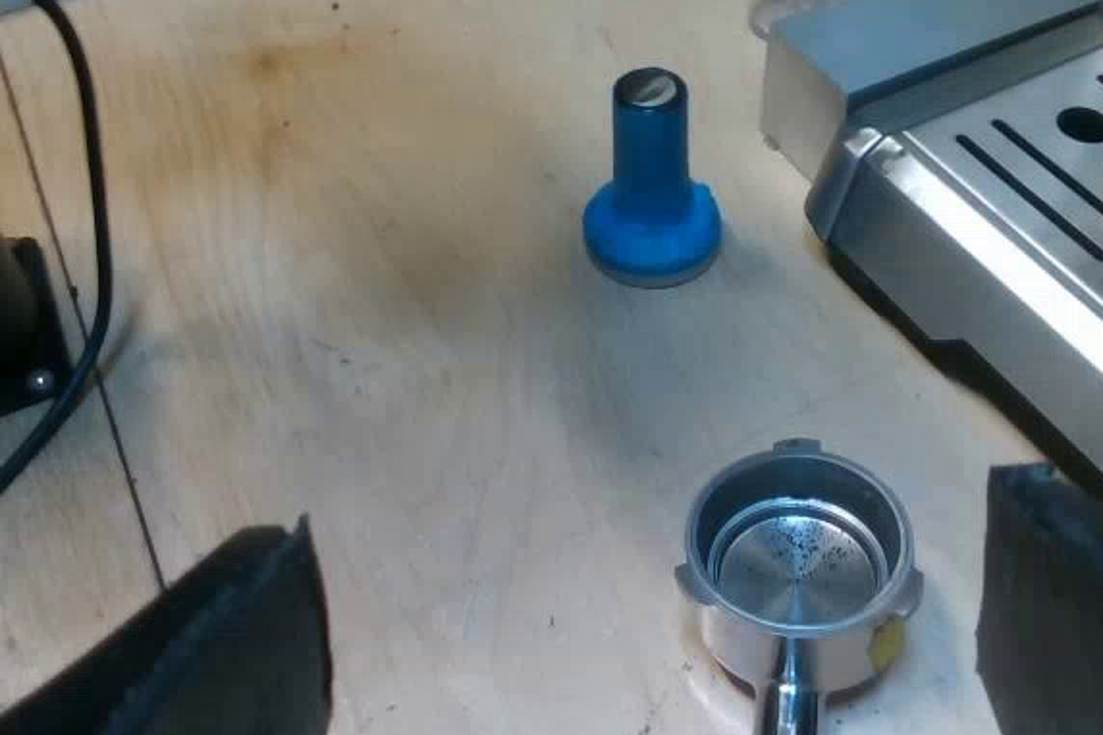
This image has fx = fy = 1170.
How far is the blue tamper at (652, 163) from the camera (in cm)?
40.8
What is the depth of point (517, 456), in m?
0.38
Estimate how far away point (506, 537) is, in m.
0.36
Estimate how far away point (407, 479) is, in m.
0.37
